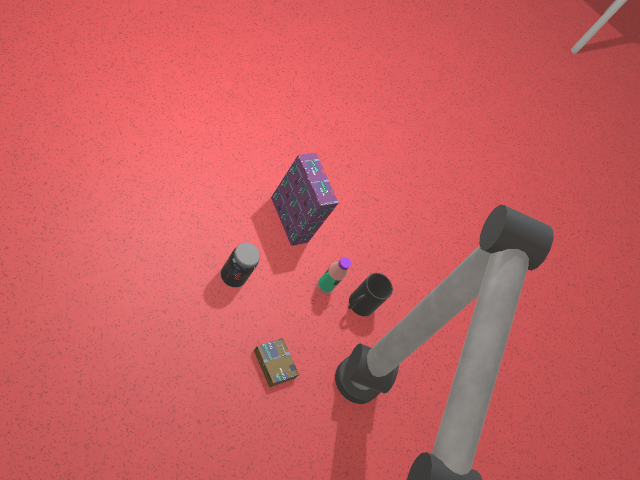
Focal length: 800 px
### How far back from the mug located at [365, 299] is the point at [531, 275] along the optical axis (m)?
0.38 metres

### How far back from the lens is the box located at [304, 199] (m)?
2.02 metres

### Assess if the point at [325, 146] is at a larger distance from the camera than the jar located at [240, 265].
yes

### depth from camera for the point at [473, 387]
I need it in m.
1.37 metres

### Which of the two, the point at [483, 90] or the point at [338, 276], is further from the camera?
the point at [483, 90]

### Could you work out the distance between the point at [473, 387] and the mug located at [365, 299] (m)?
0.69 metres

